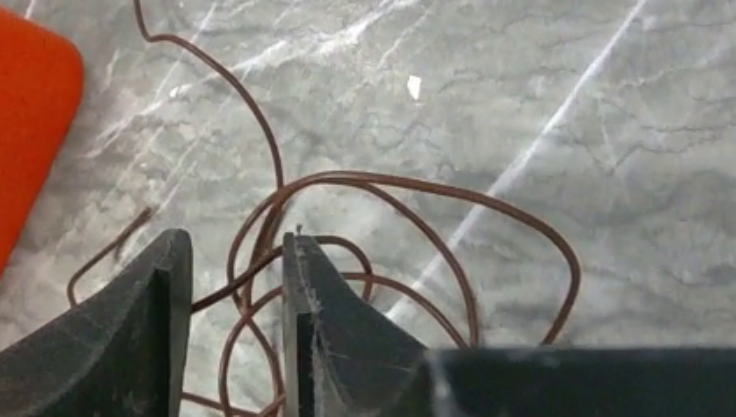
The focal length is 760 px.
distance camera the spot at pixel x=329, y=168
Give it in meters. 0.202 m.
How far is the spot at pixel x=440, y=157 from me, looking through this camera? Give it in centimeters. I'd say 18.9 cm.
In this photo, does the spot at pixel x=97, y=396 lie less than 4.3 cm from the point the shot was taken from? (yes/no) no
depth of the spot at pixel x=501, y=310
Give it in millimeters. Somewhere near 177 mm.
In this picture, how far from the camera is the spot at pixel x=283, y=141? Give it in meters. About 0.209 m.
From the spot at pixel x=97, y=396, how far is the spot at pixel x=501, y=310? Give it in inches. About 4.6 in apart.
